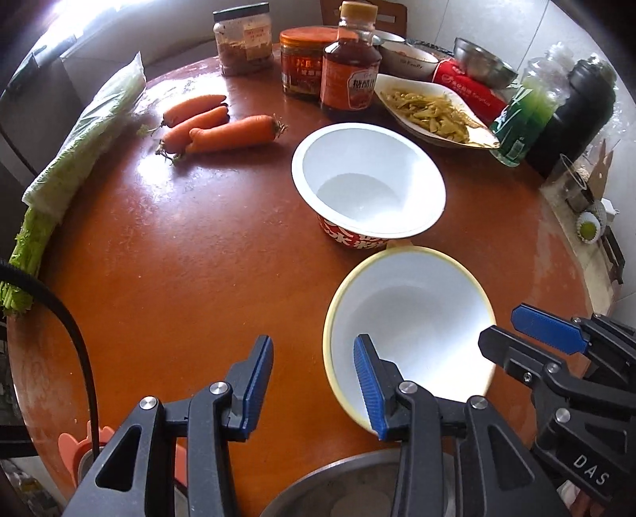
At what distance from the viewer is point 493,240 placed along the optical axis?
20.2 cm

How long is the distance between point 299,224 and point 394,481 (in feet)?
0.71

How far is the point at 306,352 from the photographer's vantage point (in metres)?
0.16

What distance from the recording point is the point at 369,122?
250mm

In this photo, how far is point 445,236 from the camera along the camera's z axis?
0.20 meters

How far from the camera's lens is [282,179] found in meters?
0.21

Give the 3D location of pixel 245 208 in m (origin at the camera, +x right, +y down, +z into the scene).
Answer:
(-0.060, -0.059, 0.198)

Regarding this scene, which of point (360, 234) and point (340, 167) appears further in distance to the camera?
point (340, 167)

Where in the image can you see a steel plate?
(357, 489)

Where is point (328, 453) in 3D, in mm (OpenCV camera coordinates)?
(8, 122, 137)

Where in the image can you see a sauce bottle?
[350, 59]

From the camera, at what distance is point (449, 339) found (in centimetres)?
15.0

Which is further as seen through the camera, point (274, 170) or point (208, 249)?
point (274, 170)

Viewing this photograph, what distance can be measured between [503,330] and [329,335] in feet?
0.30

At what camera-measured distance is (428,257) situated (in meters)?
0.14

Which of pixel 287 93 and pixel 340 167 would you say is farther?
pixel 287 93

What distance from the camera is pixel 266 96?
26.7 cm

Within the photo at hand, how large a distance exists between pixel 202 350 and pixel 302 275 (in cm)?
9.2

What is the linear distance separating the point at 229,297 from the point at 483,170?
32.9cm
